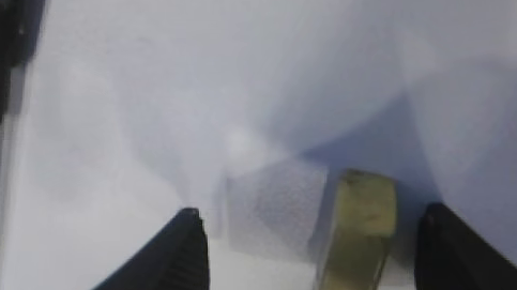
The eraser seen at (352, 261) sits 2 centimetres from the gripper's fingertips.
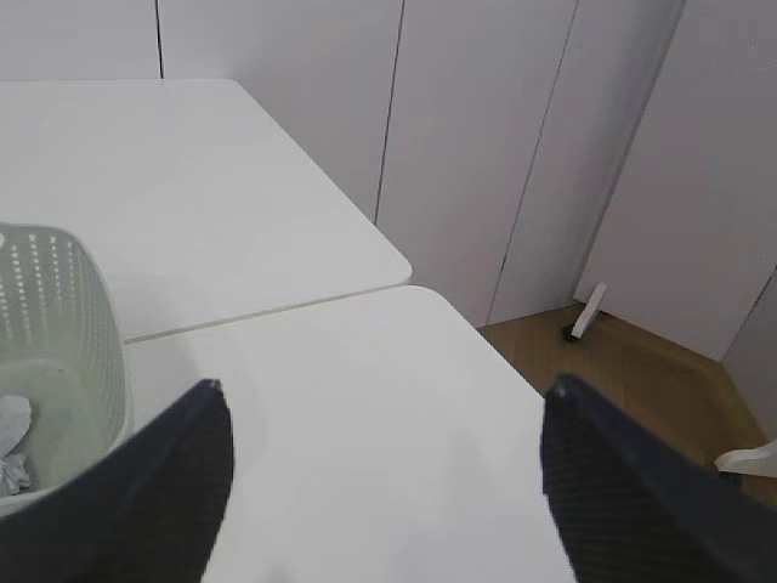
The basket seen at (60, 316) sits 34 centimetres from the gripper's fingertips.
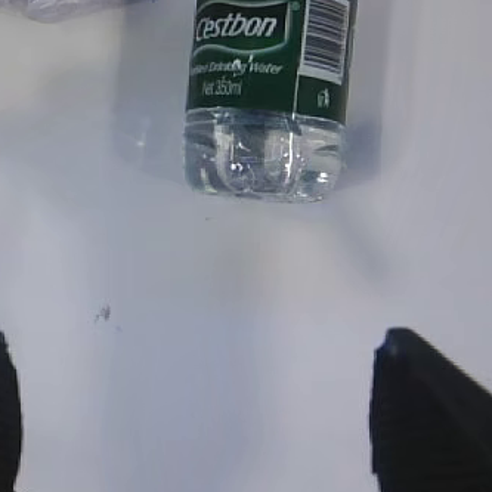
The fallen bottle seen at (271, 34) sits 16 centimetres from the gripper's fingertips.
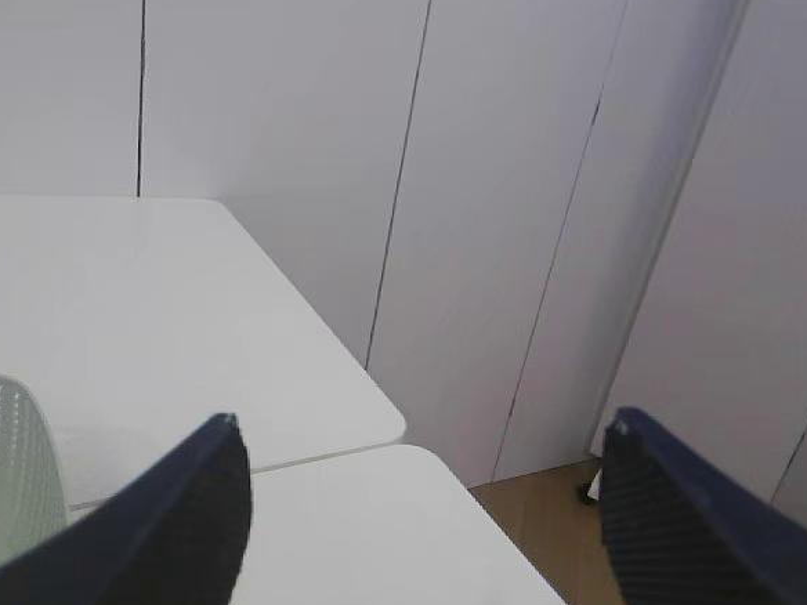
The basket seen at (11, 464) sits 35 centimetres from the gripper's fingertips.
